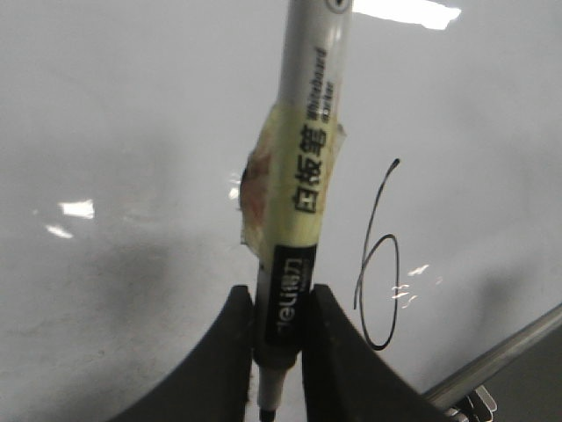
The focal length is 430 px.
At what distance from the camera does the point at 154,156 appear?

16.1 centimeters

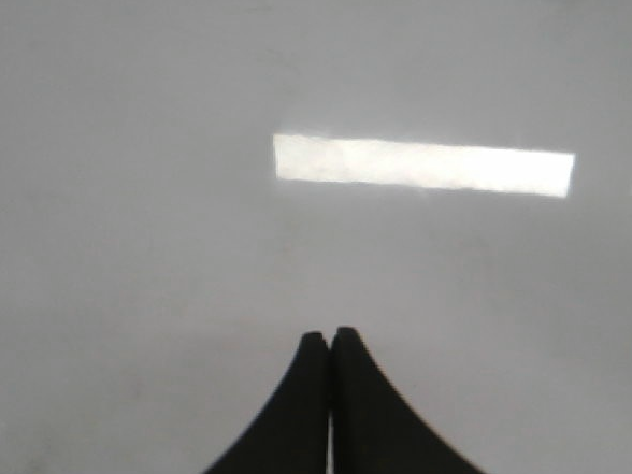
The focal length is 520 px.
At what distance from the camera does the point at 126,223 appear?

22.5 centimeters

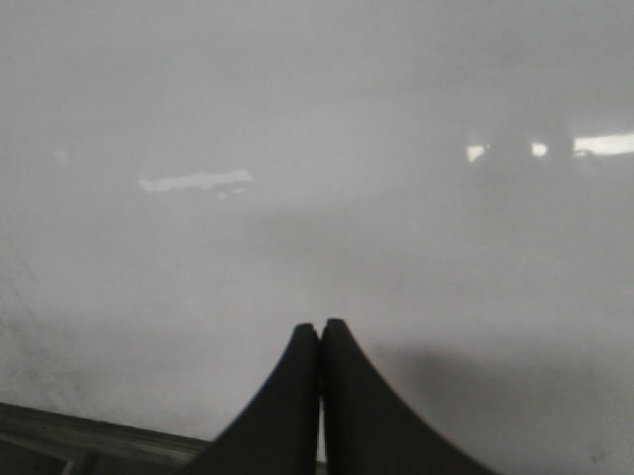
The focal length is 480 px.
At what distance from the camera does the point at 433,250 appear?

18.1 centimeters

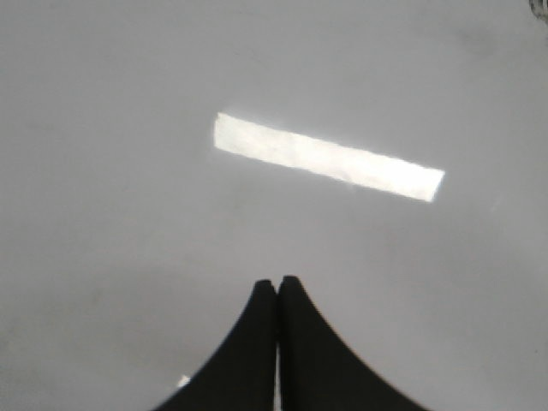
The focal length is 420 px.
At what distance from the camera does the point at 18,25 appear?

24.4 centimeters

